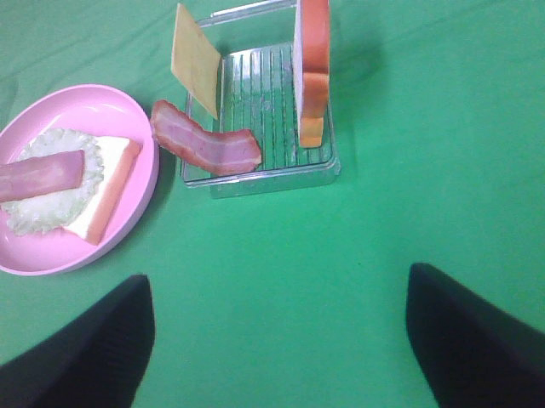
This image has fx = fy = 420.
Query: Suppose someone pokes the plate seen at 91,108 so it slides right in the picture; does it go toward the centre or away from the centre of the frame?
Result: toward the centre
Query: Which way does the plate seen at 91,108 travel if it's shoved inward, toward the photo's middle, right or left?
Result: right
